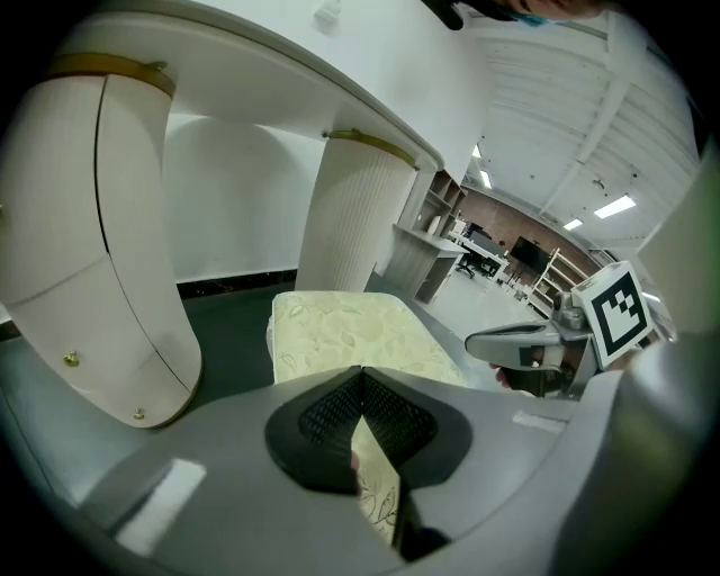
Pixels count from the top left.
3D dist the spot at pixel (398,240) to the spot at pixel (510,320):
2.81m
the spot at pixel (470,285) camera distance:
3.21m
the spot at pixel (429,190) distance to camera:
1.11m
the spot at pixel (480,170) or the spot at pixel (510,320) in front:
the spot at pixel (510,320)
